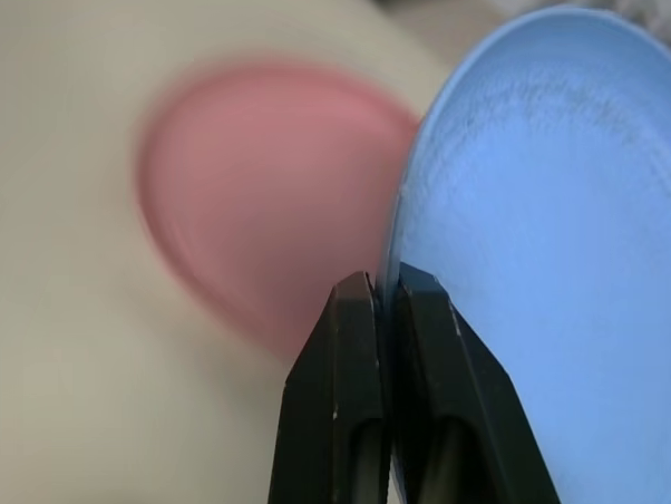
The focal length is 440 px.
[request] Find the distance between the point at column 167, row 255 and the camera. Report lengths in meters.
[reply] Approx. 0.215 m
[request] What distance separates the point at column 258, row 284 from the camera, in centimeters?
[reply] Approx. 22.1 cm
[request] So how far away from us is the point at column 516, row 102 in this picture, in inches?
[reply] Approx. 5.5 in
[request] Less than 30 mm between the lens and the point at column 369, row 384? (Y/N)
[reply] N
